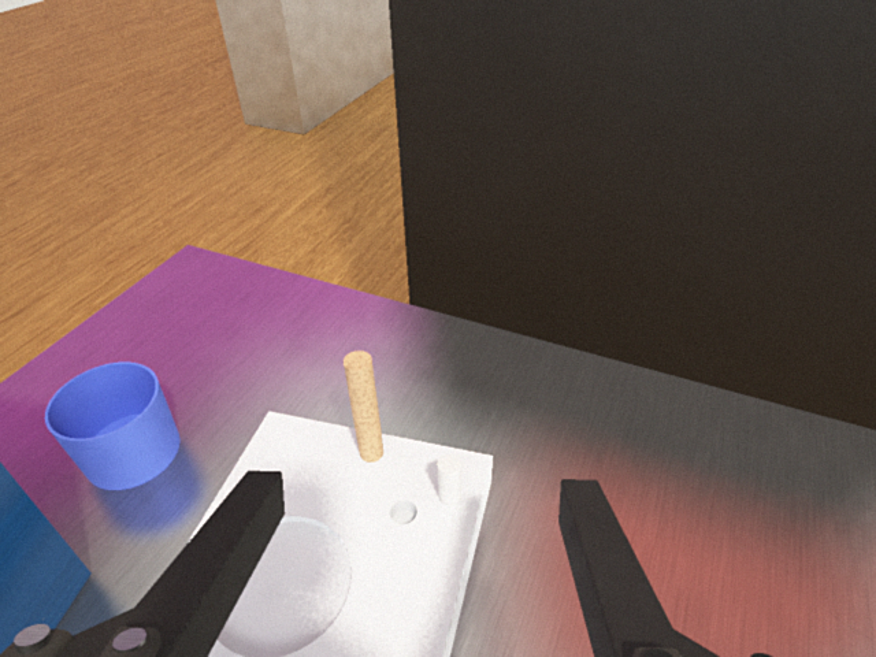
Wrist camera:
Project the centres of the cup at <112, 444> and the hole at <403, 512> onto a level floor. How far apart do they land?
14.0 cm
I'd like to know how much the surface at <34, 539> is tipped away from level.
90°
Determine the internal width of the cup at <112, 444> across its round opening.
4.4 cm
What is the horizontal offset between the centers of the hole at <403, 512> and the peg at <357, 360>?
3.3 cm
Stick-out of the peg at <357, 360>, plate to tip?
5.5 cm
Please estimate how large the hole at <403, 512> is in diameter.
1.1 cm
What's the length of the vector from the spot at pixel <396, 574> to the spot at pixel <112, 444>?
13.1 cm
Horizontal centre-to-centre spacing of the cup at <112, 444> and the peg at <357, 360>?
11.8 cm
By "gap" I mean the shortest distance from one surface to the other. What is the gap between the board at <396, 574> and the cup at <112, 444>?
4.1 cm
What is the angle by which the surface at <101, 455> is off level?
87°
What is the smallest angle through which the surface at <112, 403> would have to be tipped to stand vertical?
3°
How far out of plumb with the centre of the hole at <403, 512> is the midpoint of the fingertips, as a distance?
4.8 cm
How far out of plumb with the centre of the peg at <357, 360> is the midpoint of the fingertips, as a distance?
8.0 cm
